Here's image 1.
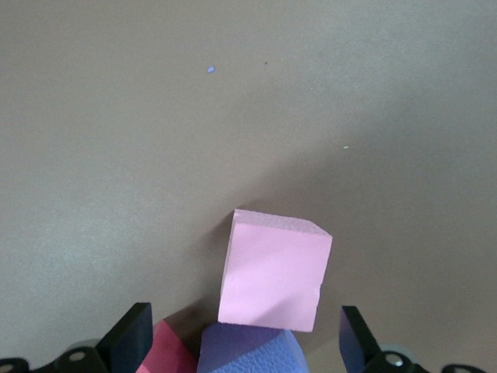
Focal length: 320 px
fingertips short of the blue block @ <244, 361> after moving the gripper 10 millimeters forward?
Yep.
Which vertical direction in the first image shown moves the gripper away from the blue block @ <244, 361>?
Up.
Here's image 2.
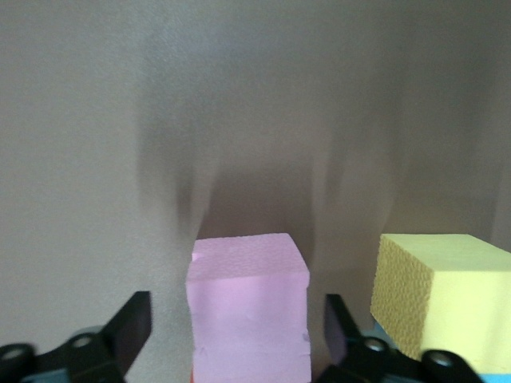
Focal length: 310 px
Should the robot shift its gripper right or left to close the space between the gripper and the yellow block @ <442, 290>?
Right.
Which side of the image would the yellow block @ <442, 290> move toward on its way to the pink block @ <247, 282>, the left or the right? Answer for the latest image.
Left.
